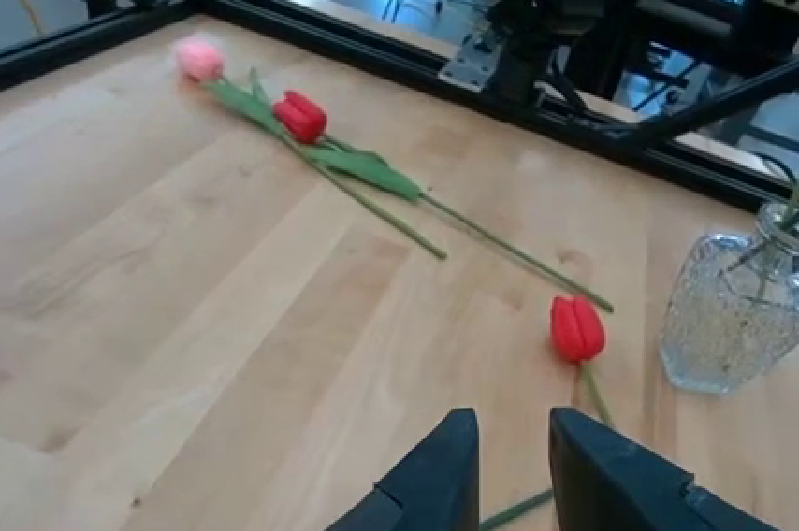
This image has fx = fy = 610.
Question: Estimate how much forward motion is left before the fingertips come level with the red tulip located at (579, 331). Report lengths in mm.
Answer: 279 mm.

Question: L/R offset to the red tulip located at (579, 331) from the tips in mm?
Answer: Right by 72 mm.

Question: Does the green flower stem located at (487, 234) lie closer than 300 mm to the tips of the claw? Reply YES or NO.
Answer: NO.

